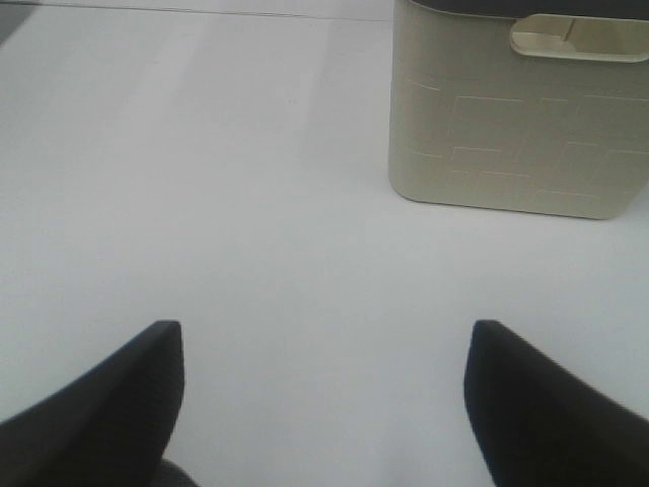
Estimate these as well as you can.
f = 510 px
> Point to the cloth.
I don't see any cloth in this image.
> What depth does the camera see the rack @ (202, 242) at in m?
No rack in view, so I can't say.
